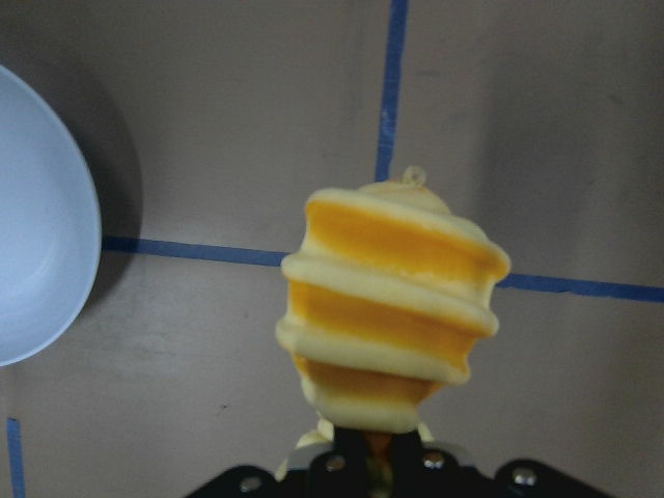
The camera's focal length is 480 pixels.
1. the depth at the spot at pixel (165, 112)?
~29.0 centimeters
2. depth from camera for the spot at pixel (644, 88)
~27.5 centimeters
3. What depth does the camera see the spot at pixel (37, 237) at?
~31.0 centimeters
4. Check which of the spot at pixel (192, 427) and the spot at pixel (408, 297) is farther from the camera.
The spot at pixel (192, 427)
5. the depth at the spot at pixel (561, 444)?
~33.0 centimeters
